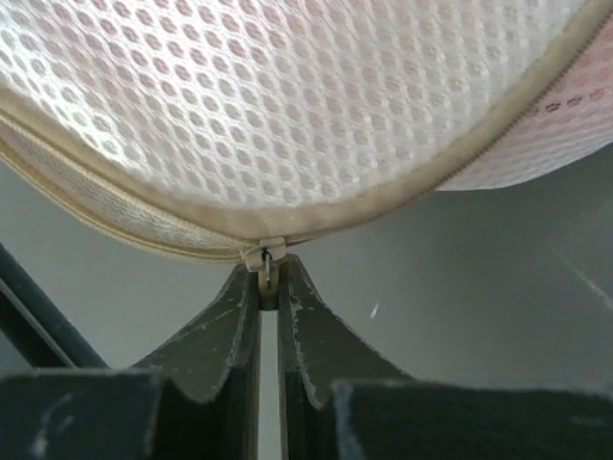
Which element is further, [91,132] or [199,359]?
[91,132]

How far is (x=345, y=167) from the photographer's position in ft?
0.38

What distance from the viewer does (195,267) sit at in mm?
233

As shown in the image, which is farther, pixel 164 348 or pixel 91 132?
pixel 91 132

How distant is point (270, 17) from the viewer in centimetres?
10.4

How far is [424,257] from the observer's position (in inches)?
7.65

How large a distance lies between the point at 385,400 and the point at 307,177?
84 mm

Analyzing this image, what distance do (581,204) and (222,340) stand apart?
130 millimetres

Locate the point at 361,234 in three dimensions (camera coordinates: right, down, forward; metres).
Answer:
(0.020, 0.002, 0.202)

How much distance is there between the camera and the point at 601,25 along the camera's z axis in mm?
104

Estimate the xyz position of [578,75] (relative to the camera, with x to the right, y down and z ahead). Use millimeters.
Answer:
(54, -31, 109)

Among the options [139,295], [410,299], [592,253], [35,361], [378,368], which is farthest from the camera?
[35,361]

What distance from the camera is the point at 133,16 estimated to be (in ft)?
0.34

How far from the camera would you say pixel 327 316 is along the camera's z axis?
0.10 m

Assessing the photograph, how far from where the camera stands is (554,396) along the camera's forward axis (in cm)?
3.5

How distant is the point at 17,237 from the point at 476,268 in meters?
0.22

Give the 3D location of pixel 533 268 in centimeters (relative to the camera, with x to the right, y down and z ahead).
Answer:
(7.3, 1.2, 18.1)

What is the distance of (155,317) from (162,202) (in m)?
0.15

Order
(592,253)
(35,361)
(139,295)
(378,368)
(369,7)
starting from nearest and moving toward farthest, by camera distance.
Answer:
(378,368) → (369,7) → (592,253) → (139,295) → (35,361)

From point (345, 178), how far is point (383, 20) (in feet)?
0.11

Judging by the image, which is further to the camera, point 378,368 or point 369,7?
point 369,7

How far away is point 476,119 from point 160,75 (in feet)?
0.21

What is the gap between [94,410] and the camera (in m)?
0.03
